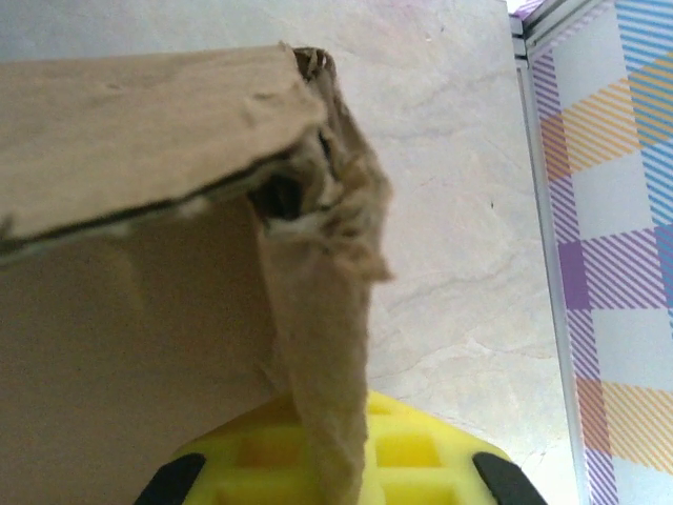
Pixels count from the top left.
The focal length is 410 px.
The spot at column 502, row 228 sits 0.469 m from the camera.
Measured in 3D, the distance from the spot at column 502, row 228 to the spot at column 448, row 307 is 0.117 m.
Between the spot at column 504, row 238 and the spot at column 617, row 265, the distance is 0.146 m.
